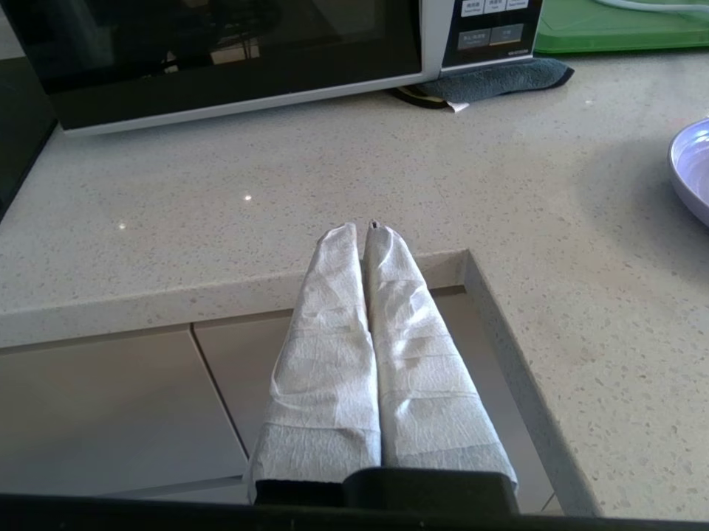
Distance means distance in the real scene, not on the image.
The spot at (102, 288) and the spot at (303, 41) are 0.28 m apart.
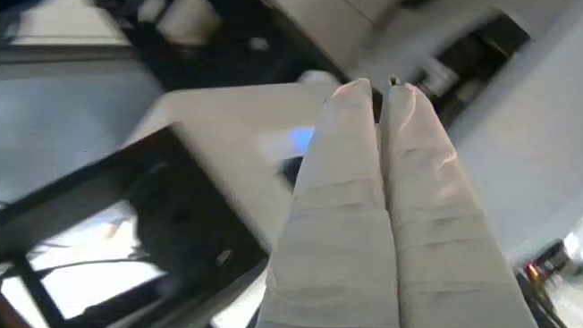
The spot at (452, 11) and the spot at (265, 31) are 0.51 m apart.
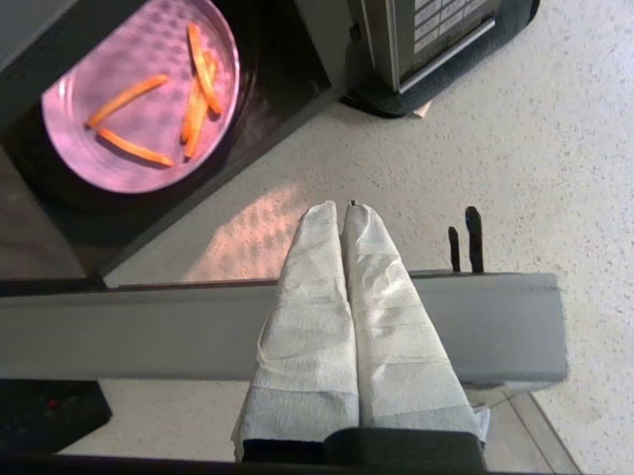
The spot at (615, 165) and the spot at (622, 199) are 0.03 m apart.
